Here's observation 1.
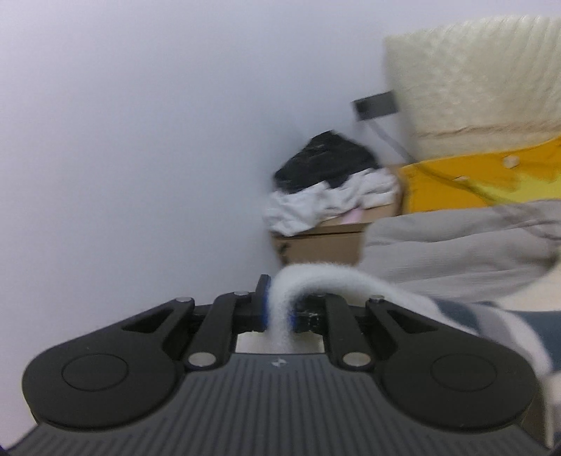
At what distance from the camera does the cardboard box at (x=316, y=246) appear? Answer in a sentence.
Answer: I'd estimate 81.5 cm.
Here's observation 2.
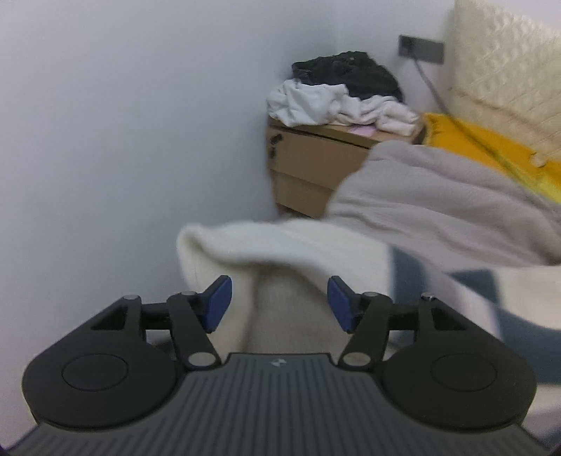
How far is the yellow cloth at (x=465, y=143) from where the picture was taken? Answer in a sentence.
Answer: I'd say 49.9 cm.
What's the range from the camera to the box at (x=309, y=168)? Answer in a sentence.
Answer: It's roughly 76.0 cm from the lens.
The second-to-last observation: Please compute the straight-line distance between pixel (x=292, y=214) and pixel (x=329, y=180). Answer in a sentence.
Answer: They're about 16.7 cm apart.
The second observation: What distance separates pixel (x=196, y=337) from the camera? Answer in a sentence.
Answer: It's about 7.0 cm away.
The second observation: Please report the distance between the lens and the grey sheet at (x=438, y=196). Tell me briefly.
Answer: Roughly 38.0 cm.
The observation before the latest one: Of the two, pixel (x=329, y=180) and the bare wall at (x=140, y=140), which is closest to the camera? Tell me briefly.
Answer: Going with the bare wall at (x=140, y=140).
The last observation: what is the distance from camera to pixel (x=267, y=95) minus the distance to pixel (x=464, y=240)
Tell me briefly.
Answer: 42.1 cm more distance.
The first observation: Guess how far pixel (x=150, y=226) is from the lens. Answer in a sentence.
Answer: The depth is 56.0 cm.
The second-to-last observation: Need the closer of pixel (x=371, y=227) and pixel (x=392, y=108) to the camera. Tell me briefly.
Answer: Pixel (x=371, y=227), by the look of it.
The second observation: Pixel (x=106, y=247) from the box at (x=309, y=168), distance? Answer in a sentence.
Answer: I'd say 58.1 cm.
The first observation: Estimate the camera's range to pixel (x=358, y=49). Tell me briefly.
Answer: 83.0 cm or so.
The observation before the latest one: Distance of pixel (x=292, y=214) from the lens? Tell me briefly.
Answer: Looks like 83.0 cm.
